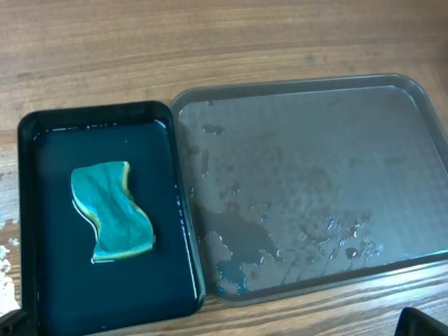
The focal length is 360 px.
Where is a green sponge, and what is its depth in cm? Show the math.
Location: (102, 200)
Edge pixels: (97, 164), (126, 257)
Span in pixels = sqrt((126 - 97)^2 + (257 - 164)^2) = 97 px
Real span: about 11.6 cm
Distance from the camera = focal length * real span / span in pixels = 360 * 11.6 / 97 = 43.1 cm
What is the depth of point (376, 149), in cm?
52.4
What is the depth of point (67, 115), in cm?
44.3
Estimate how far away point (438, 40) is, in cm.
62.6
